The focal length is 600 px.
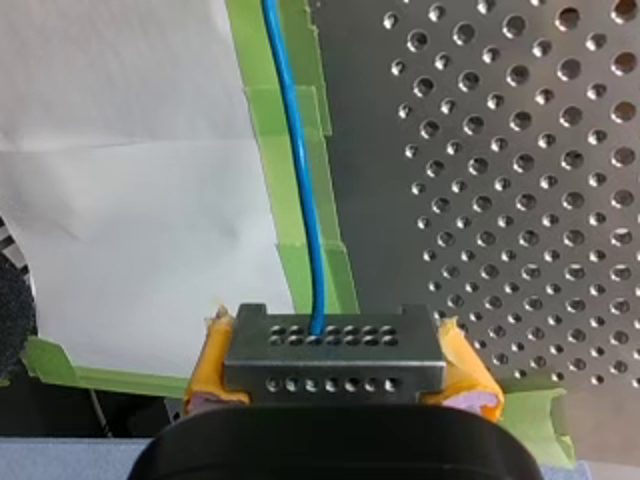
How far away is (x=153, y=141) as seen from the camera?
0.354m

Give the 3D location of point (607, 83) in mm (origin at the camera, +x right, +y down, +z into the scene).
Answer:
(116, -63, 246)

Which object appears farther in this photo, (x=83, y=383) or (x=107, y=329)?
(x=83, y=383)

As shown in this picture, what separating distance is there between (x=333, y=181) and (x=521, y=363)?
148 mm

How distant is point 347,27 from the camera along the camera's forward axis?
0.271m

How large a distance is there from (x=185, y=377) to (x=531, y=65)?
34.1 centimetres

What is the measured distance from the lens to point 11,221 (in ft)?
1.560

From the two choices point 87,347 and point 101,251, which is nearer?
point 101,251

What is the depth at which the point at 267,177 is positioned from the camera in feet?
1.085

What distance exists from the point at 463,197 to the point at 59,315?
1.177ft

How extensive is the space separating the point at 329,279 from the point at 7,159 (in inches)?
9.85

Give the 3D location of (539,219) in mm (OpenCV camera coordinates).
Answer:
(104, -10, 288)

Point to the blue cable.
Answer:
(303, 181)

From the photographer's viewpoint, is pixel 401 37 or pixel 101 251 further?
pixel 101 251

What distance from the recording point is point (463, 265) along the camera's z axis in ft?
1.038

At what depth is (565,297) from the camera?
305mm

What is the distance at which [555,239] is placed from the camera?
0.953 ft

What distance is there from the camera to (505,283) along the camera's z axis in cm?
31.4
